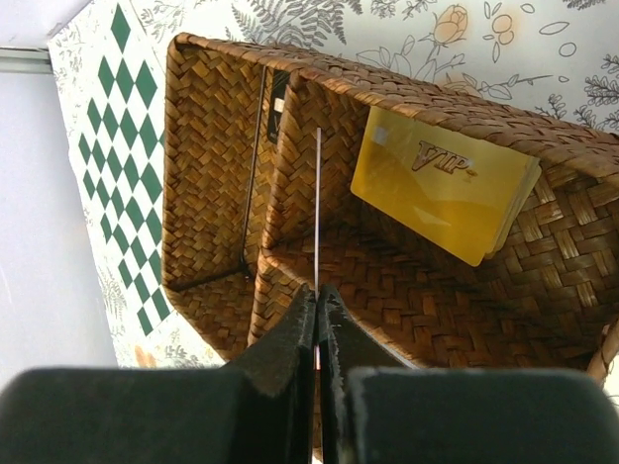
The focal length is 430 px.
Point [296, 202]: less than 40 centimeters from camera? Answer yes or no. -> yes
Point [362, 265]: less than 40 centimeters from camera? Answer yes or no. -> yes
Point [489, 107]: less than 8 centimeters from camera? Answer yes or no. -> no
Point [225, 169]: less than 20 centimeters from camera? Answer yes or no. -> no
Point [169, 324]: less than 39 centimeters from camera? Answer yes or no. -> no
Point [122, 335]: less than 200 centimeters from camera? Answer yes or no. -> yes
